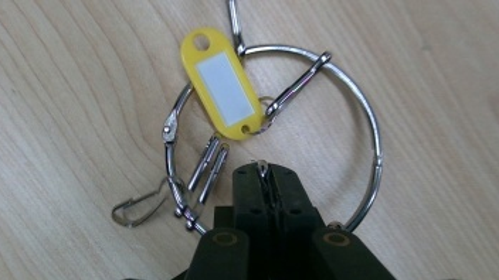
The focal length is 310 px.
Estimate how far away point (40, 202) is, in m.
0.14
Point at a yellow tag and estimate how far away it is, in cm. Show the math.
Position in the image: (209, 58)
Edges: (195, 32), (247, 135)
Size in the image = sqrt((247 - 195)^2 + (135 - 32)^2) = 115 px
Actual size: about 5.0 cm
Depth = focal length * actual size / size in the image = 310 * 5.0 / 115 = 13.5 cm
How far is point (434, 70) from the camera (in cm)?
13.2
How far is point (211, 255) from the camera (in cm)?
6.6
